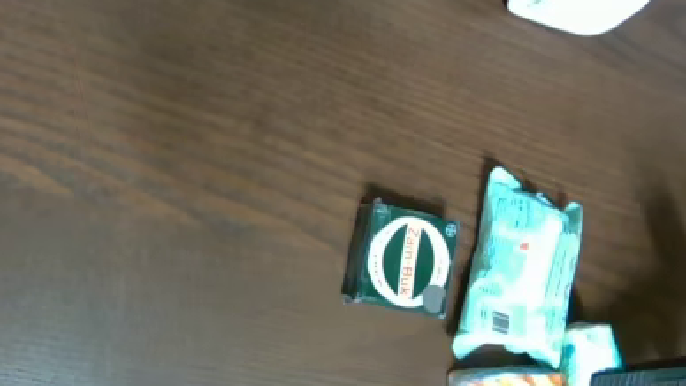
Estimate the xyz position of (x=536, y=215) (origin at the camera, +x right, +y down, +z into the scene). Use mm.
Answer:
(127, 15, 388)

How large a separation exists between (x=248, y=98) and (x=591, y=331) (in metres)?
0.28

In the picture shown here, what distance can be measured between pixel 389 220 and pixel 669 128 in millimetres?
270

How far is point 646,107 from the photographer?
0.47 m

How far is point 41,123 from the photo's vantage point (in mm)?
321

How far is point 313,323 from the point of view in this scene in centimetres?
36.1

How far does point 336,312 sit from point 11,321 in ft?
0.63

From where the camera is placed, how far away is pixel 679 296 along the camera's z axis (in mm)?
465

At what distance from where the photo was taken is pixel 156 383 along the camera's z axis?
325 mm

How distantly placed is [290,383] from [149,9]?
24.6cm

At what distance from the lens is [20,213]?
31.1cm

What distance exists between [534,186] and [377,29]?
16.0 centimetres

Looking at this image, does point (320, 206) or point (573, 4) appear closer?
point (320, 206)

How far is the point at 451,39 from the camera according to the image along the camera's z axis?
0.42 metres

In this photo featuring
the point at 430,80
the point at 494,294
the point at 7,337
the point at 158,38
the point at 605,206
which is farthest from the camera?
the point at 605,206

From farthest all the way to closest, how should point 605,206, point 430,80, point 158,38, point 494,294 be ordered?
1. point 605,206
2. point 430,80
3. point 494,294
4. point 158,38

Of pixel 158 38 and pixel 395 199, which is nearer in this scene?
pixel 158 38

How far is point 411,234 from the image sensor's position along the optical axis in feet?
1.20

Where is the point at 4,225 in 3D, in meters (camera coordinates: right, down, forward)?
(-0.189, 0.018, 0.308)

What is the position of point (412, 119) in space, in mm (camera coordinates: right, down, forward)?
(47, -50, 402)

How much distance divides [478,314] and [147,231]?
0.21 metres

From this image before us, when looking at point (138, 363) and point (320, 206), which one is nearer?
point (138, 363)

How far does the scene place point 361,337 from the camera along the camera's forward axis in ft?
1.22
